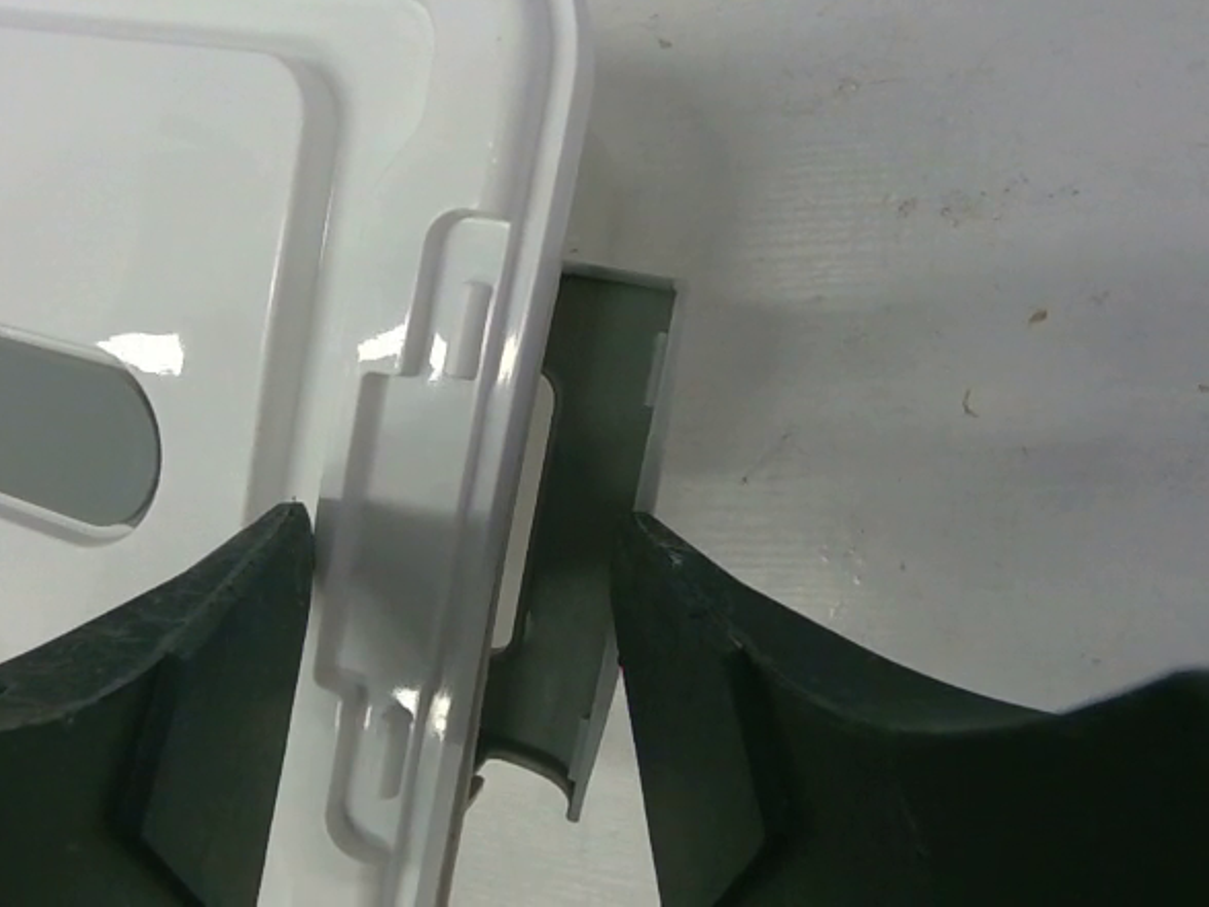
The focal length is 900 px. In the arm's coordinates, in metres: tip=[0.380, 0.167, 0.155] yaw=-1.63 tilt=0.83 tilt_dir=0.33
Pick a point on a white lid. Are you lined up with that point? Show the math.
White lid: at (173, 144)
Spot straight below the gripper: (460, 521)
Gap right in the picture ≈ -0.065 m
Gap up in the picture ≈ 0.066 m
Picture right, in the arm's axes = (cos(yaw), sin(yaw)) = (cos(-1.63), sin(-1.63)) = (-0.059, -0.998)
Picture up, in the arm's axes = (-sin(yaw), cos(yaw)) = (0.998, -0.059)
Move = gap right · picture right + gap up · picture up = -0.065 · (-0.059, -0.998) + 0.066 · (0.998, -0.059) = (0.070, 0.061) m
Goal = tip + move = (0.380, 0.167) + (0.070, 0.061) = (0.450, 0.228) m
Distance to move = √(0.070² + 0.061²) = 0.093 m
Lined up (within 0.02 m)? 0.093 ≥ 0.02, so no
